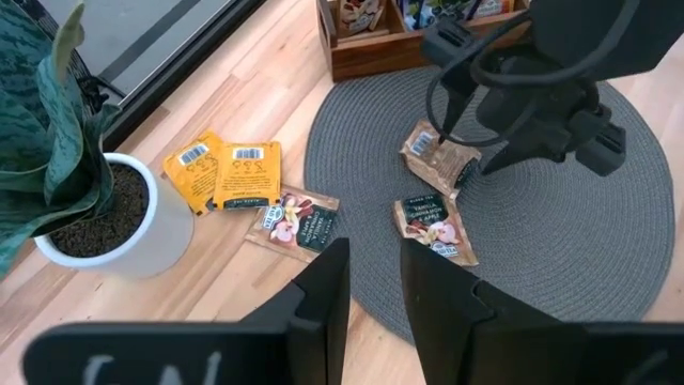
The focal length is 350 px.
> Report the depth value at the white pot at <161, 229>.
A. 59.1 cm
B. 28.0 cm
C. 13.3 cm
B
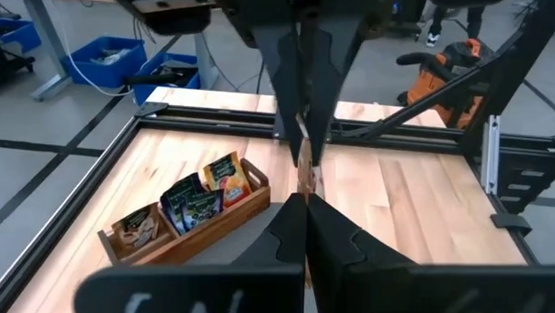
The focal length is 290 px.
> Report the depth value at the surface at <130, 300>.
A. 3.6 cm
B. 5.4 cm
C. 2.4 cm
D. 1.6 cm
A
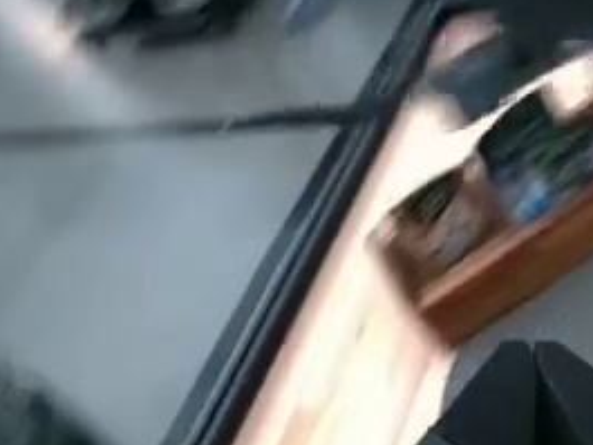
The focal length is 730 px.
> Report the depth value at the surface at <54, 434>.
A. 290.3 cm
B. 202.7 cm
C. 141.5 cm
C
